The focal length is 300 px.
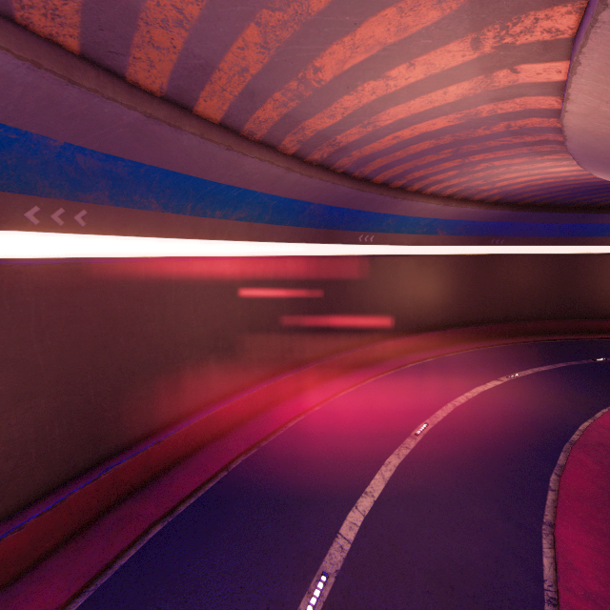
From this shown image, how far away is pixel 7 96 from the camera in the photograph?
5414mm

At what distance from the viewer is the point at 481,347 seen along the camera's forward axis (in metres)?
25.7

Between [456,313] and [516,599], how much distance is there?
22.6 meters

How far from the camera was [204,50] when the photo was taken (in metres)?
6.13

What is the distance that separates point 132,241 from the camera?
1029cm

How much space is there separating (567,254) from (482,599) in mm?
32201

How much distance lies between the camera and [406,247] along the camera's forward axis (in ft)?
77.9

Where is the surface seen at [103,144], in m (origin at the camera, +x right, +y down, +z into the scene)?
(-4.82, -3.84, 7.29)

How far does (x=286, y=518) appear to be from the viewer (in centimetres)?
927

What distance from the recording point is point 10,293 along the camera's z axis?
7445 millimetres

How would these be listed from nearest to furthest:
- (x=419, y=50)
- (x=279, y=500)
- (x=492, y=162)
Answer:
1. (x=419, y=50)
2. (x=279, y=500)
3. (x=492, y=162)

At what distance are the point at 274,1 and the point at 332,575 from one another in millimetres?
12156

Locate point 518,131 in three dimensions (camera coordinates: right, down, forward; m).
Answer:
(7.12, -5.81, 10.19)

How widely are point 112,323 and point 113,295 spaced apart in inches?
34.7

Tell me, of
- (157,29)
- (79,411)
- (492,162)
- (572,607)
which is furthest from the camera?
(492,162)

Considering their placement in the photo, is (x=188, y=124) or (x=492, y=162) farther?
(x=492, y=162)

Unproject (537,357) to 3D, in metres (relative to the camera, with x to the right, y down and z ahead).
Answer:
(17.68, 4.03, 23.23)

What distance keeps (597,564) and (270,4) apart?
1432 centimetres

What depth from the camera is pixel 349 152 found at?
39.9ft

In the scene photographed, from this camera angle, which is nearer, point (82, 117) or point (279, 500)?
point (82, 117)

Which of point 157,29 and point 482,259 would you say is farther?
point 482,259

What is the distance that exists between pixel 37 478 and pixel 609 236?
41963 mm

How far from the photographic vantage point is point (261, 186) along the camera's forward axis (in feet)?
39.3
